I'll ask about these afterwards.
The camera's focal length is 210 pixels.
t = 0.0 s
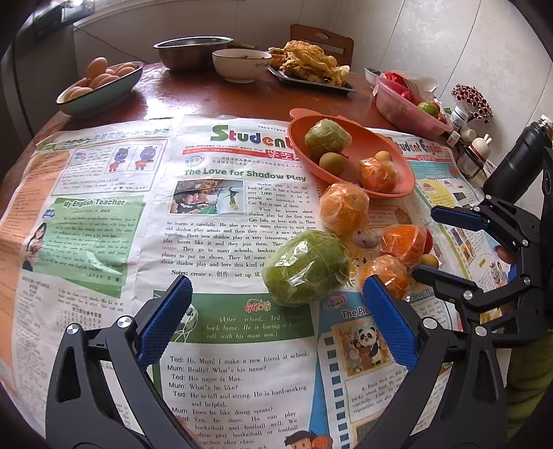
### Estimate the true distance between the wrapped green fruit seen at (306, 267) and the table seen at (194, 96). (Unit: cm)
My estimate is 32.0 centimeters.

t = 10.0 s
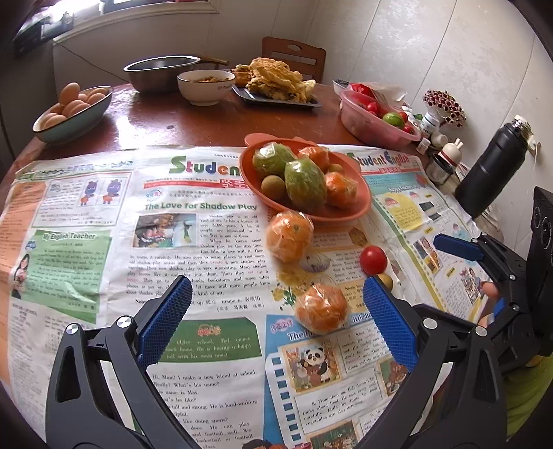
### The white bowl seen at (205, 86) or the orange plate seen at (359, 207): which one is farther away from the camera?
The white bowl.

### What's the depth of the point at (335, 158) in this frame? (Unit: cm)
Somewhere near 27.6 centimeters.

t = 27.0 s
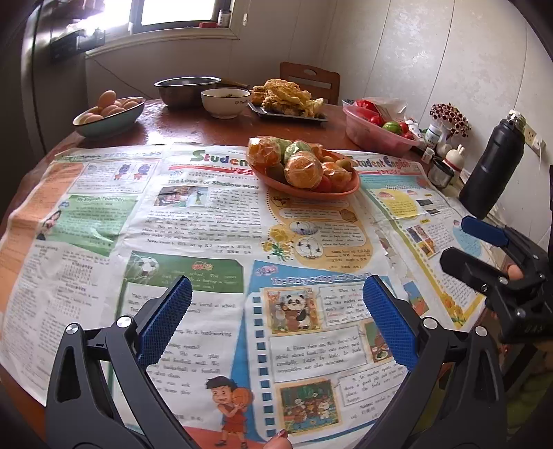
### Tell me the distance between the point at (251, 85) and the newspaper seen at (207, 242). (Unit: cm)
Close to 130.9 centimeters.

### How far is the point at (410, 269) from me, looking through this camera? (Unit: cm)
Estimated at 20.8 centimeters.

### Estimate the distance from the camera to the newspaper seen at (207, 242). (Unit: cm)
18.9 centimeters from the camera.

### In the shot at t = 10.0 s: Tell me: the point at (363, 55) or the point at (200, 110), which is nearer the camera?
the point at (200, 110)

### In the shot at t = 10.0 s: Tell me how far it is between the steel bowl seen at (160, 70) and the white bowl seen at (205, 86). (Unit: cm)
Roughly 13.0 centimeters in a straight line.

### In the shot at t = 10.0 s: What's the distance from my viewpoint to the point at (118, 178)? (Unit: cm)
Approximately 19.4 centimeters.

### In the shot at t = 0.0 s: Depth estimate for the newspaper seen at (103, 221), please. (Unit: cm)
I'd estimate 13.6 centimeters.

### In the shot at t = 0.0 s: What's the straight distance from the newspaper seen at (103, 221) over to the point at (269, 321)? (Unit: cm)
15.4 centimeters or so.

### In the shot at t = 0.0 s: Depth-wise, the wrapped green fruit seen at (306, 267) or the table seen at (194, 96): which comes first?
The wrapped green fruit.

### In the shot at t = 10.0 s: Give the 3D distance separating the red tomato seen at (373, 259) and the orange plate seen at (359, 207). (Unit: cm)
About 7.1 centimeters, straight-line.

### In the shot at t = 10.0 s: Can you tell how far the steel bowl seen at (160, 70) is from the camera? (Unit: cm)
Depth: 30.0 centimeters.

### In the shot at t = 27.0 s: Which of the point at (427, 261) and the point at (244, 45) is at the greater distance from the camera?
Probably the point at (244, 45).

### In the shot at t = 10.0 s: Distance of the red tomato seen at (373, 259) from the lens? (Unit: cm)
Maybe 18.5 centimeters.

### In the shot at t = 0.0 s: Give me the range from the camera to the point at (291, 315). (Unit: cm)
12.9 centimeters from the camera.

